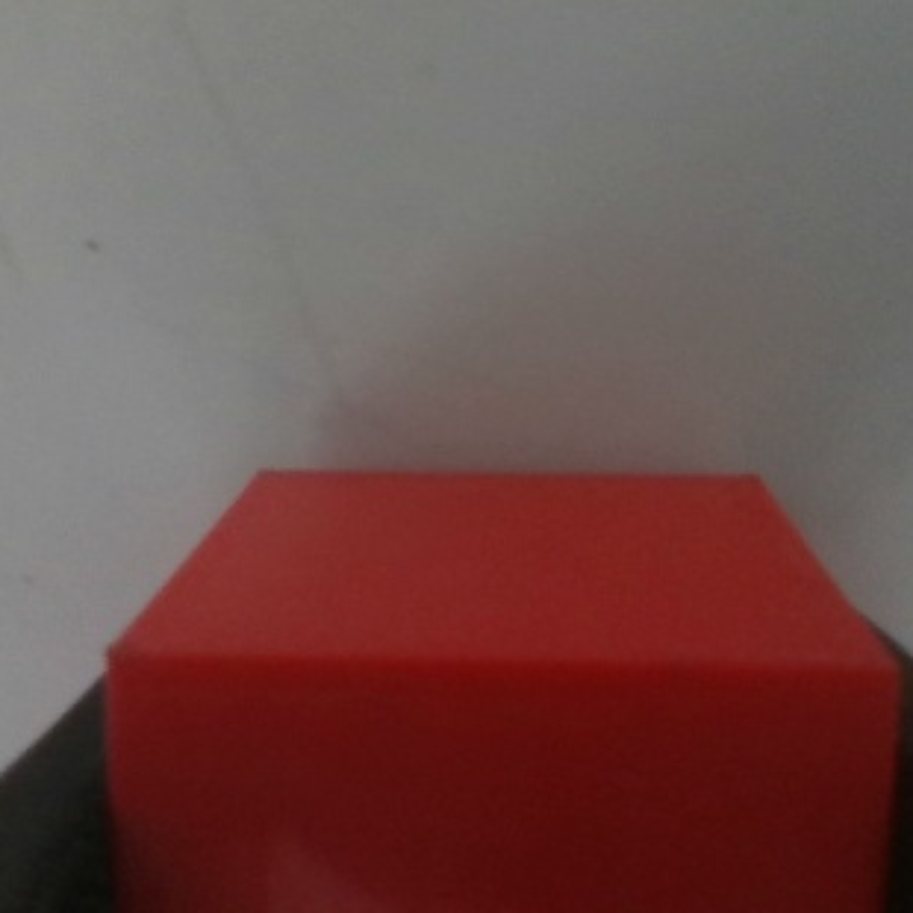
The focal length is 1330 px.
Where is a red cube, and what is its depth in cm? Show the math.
Location: (502, 693)
Edges: (107, 692), (899, 692)
Size in pixels = 899 - 107 = 792 px
True size: about 5.5 cm
Depth = focal length * true size / size in pixels = 1330 * 5.5 / 792 = 9.2 cm
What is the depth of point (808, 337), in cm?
14.1
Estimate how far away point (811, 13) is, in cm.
13.6
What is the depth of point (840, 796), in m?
0.093
